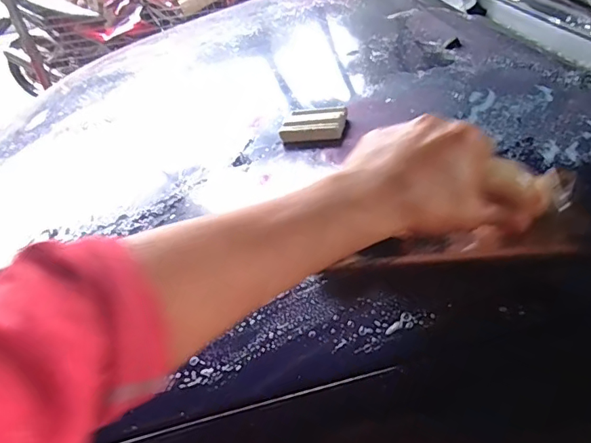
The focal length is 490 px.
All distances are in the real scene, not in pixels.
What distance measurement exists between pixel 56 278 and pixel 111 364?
0.05 metres

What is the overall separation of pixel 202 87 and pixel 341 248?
2.325 feet

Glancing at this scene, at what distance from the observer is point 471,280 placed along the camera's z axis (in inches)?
14.38

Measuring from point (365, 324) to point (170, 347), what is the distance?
16.9 cm

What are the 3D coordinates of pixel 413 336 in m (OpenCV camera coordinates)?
(0.088, 0.085, 0.361)

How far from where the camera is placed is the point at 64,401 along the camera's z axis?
219mm

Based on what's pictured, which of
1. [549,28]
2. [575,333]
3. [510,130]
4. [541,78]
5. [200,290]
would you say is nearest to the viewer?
[200,290]

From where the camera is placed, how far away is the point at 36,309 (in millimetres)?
227

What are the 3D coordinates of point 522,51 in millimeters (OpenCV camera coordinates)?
(300, -225, 635)

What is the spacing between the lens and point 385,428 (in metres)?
0.36

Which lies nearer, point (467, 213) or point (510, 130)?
point (467, 213)

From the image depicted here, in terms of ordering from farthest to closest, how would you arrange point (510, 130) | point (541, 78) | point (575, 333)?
point (541, 78) > point (510, 130) > point (575, 333)

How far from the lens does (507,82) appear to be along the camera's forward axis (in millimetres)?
579

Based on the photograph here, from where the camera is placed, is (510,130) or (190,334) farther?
(510,130)

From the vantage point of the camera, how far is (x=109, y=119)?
85.7cm

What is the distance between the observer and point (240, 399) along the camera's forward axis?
0.37 m

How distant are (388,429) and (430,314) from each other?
9.1 cm

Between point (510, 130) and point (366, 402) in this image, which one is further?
point (510, 130)

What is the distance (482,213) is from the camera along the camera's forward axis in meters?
0.36

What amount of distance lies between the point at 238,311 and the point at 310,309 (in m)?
0.13

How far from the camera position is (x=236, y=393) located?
0.38m

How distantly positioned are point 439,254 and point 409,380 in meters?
0.10

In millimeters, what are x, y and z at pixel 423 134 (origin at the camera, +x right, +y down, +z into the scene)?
(92, -62, 345)
